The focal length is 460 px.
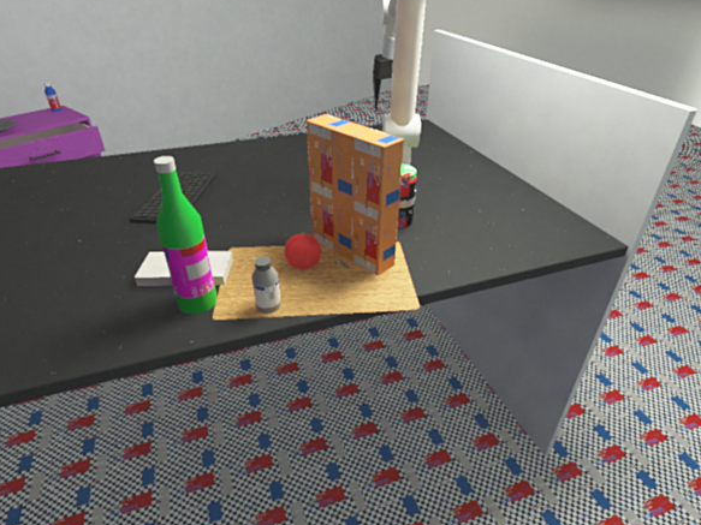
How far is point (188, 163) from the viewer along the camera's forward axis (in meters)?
1.53

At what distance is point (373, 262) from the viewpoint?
100.8 centimetres

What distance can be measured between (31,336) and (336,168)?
65.7 centimetres

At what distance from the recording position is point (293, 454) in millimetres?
1602

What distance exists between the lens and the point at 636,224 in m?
1.09

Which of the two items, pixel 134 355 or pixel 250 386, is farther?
pixel 250 386

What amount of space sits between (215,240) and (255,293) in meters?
0.30

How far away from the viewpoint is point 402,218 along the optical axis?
116.1cm

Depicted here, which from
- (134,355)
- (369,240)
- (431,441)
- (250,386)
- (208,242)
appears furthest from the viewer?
(250,386)

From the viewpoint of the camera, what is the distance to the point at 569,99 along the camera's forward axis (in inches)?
47.65

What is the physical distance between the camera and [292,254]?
98.9cm

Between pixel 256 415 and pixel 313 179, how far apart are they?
1.07m

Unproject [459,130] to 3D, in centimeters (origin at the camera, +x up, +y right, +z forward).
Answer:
(48.7, 40.3, 171.7)

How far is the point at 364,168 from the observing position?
90.9 cm

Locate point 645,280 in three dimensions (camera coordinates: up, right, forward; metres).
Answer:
(-0.096, 1.560, 2.447)

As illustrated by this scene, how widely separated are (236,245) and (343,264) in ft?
0.89

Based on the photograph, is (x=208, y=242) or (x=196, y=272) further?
(x=208, y=242)

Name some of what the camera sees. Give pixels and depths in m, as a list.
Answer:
- box (355,190): 0.954 m
- bottle (266,286): 0.873 m
